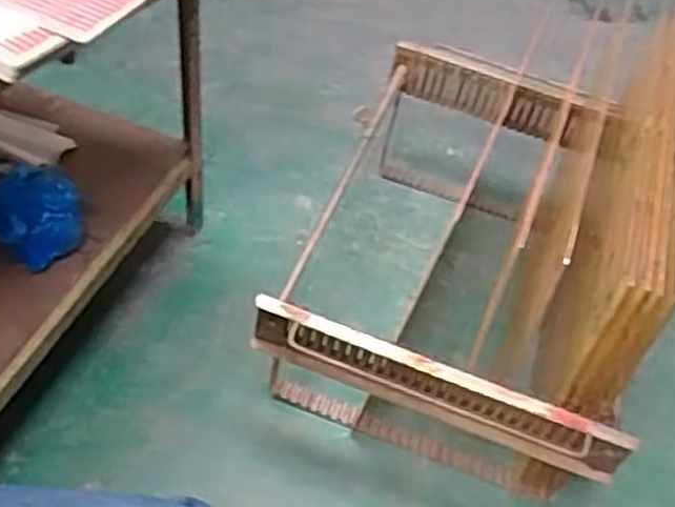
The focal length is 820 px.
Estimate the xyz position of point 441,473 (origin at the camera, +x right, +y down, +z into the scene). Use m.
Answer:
(0.126, 0.267, 1.004)

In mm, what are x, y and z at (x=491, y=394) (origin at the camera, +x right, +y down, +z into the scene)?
(157, 144, 842)

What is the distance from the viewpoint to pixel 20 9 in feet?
2.069

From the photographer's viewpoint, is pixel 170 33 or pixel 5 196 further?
pixel 170 33

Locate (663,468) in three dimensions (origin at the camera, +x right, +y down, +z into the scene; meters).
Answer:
(0.417, 0.275, 1.052)

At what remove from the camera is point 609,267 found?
0.828 meters

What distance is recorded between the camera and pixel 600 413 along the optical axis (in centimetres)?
85.4

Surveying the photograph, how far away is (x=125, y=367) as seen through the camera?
103.1cm

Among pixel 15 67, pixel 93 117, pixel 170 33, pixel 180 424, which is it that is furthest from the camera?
pixel 170 33

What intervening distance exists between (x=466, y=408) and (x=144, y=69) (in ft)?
2.621

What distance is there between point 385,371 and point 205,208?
0.449 m

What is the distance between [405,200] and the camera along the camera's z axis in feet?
4.197

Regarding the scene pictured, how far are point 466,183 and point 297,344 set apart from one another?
21.00 inches

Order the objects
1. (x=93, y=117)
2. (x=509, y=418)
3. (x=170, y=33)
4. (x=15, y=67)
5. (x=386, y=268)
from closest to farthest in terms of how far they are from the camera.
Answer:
(x=15, y=67), (x=509, y=418), (x=93, y=117), (x=386, y=268), (x=170, y=33)

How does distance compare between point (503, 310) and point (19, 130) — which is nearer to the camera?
point (19, 130)

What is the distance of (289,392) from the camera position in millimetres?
1035

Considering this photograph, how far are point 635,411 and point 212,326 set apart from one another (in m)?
0.576

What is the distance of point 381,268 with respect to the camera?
3.918 feet

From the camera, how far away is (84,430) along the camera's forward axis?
3.203 feet

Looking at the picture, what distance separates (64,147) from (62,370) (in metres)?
0.279

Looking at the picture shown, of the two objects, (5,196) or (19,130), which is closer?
(5,196)

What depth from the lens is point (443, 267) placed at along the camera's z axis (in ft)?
3.916

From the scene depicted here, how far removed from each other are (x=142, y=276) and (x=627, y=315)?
0.653m
